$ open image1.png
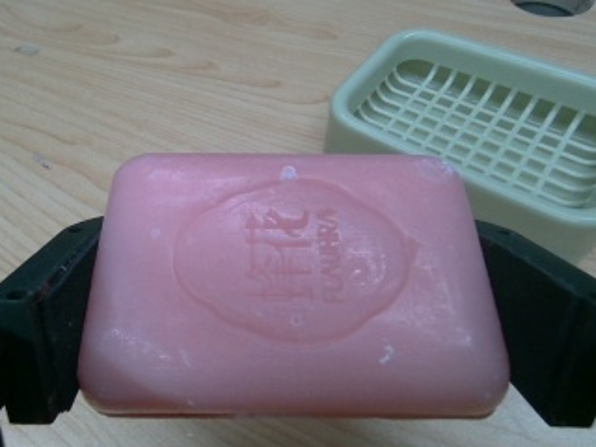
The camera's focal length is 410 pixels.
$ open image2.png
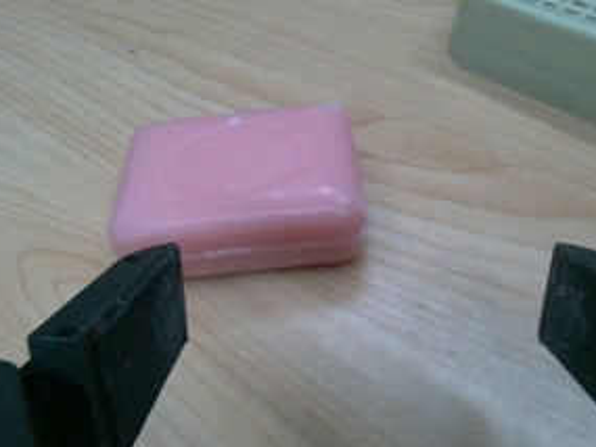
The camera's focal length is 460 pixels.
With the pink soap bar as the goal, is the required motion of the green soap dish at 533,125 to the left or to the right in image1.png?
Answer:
left
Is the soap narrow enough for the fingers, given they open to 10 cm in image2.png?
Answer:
Yes.
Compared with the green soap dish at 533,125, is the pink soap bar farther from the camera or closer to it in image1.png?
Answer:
closer
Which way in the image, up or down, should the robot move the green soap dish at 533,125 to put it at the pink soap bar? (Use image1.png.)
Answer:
down
